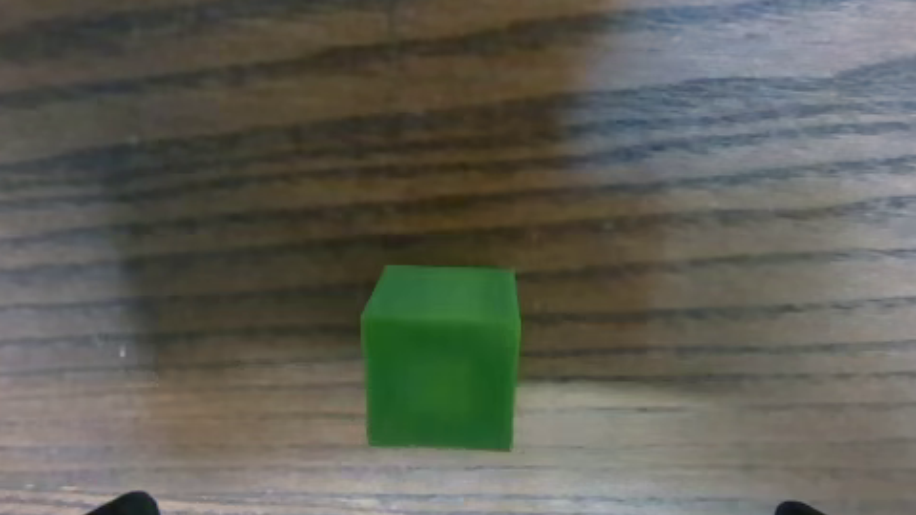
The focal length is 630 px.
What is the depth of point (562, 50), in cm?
10.7
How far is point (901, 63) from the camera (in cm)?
10.5
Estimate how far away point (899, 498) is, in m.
0.142
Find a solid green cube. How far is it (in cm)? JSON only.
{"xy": [439, 315], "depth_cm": 10.1}
